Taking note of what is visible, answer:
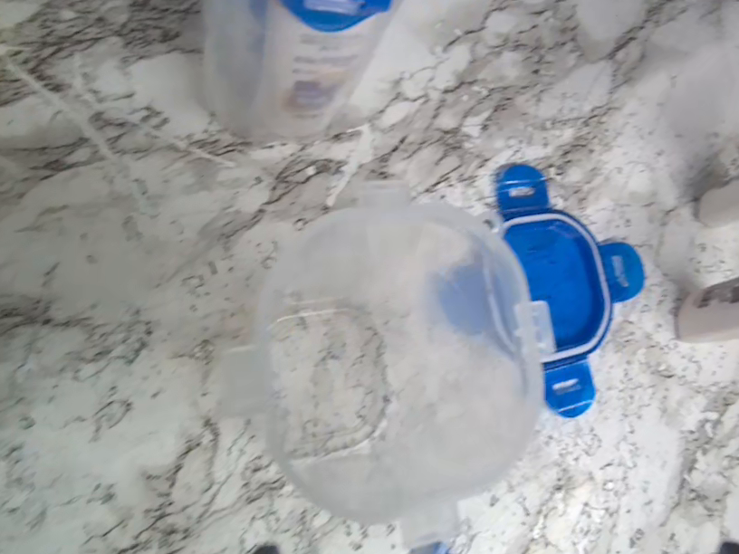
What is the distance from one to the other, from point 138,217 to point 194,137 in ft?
0.136

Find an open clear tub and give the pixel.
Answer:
(398, 353)

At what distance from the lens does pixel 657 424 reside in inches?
12.95

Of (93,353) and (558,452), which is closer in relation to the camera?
(93,353)

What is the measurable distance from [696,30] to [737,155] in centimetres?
9.1

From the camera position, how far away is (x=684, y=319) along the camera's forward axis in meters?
0.336

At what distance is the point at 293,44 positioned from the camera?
20.8 centimetres

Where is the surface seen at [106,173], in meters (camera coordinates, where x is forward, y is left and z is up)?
(0.279, 0.107, 0.042)

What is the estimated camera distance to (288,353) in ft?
0.935

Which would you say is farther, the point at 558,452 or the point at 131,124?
the point at 558,452

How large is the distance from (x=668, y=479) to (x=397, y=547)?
160mm

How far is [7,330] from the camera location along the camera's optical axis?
0.858 ft

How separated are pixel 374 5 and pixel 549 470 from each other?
9.14 inches

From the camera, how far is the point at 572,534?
306 millimetres

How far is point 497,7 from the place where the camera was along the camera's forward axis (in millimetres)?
348

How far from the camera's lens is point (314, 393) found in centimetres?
28.5

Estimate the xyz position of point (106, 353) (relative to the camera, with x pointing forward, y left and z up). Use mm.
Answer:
(268, 100, -27)

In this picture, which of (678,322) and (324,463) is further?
(678,322)
